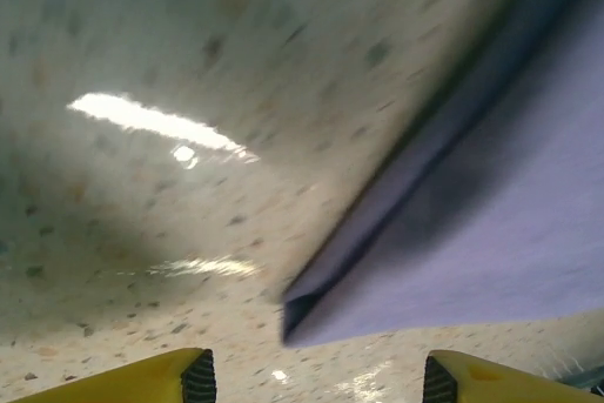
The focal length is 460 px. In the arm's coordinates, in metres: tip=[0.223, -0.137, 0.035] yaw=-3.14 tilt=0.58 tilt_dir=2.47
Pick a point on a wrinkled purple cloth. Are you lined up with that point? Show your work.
Wrinkled purple cloth: at (549, 215)
Where the gripper would land: (269, 281)
Offset right in the image ≈ 0.079 m
Offset up in the image ≈ -0.004 m
Image right, in the arm's axes = (cos(yaw), sin(yaw)) = (cos(-3.14), sin(-3.14)) = (-1.000, -0.002)
Image up, in the arm's axes = (-sin(yaw), cos(yaw)) = (0.002, -1.000)
Move = offset right * image right + offset up * image up = 0.079 * (-1.000, -0.002) + (-0.004) * (0.002, -1.000) = (-0.079, 0.004) m
New position = tip + move = (0.223, -0.137) + (-0.079, 0.004) = (0.144, -0.133) m
Distance to move = sqrt((-0.079)^2 + 0.004^2) = 0.079 m
Lined up (within 0.02 m)? 0.079 >= 0.02, so no
